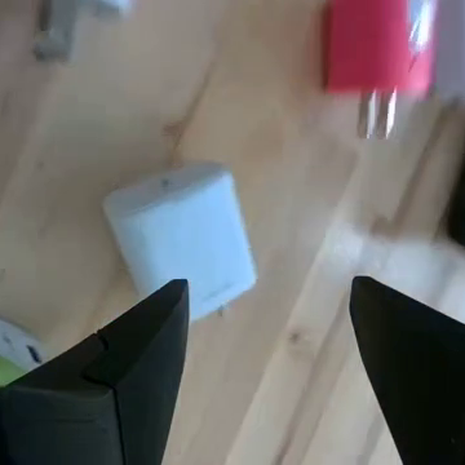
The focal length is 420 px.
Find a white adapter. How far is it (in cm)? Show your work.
Pixel: (175, 217)
Edge pixels: (128, 265), (243, 221)
Apparent span = √((243 − 128)² + (265 − 221)²) = 123 px
Actual span ≈ 4.0 cm
Distance = focal length × actual span ÷ apparent span = 420 × 4.0 ÷ 123 = 13.7 cm
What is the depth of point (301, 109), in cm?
17.6
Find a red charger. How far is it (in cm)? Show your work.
Pixel: (381, 40)
Edge pixels: (327, 67), (432, 69)
Apparent span = √((432 − 327)² + (69 − 67)²) = 105 px
Actual span ≈ 4.1 cm
Distance = focal length × actual span ÷ apparent span = 420 × 4.1 ÷ 105 = 16.4 cm
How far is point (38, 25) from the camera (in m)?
0.12
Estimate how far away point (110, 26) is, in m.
0.13
